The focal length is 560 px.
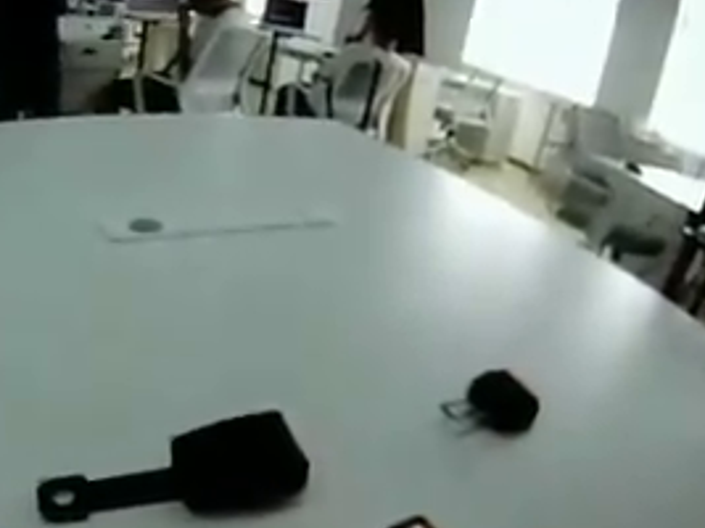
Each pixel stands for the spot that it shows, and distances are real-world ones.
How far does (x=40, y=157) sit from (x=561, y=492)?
79.3cm

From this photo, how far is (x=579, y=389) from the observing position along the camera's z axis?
497 mm

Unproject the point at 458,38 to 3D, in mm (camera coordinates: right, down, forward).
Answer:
(1101, -2264, 5241)

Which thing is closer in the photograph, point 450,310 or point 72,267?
point 72,267

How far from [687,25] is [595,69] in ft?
3.149

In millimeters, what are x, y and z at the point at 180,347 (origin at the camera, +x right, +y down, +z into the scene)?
(-133, 64, 416)

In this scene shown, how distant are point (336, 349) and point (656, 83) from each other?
459.8 centimetres

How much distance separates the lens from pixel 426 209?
2.802 ft

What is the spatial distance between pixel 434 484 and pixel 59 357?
0.284 metres

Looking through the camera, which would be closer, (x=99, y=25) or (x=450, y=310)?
(x=450, y=310)

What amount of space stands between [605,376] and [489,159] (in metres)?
4.188

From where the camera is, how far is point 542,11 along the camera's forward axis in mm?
4568

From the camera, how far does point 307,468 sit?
316 millimetres

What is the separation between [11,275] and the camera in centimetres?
44.3

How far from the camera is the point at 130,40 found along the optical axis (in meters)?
2.813

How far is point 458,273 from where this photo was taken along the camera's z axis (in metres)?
0.669

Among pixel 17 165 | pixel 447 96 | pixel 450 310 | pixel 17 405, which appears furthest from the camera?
pixel 447 96

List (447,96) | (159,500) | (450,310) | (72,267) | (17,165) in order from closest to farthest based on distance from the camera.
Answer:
(159,500)
(72,267)
(450,310)
(17,165)
(447,96)

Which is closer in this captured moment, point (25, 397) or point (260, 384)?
point (25, 397)

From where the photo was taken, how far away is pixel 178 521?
27.4 cm

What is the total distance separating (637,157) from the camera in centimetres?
333.0

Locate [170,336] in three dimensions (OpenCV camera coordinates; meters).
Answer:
(-0.144, 0.057, 0.424)

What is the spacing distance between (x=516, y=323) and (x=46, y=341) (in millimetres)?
463
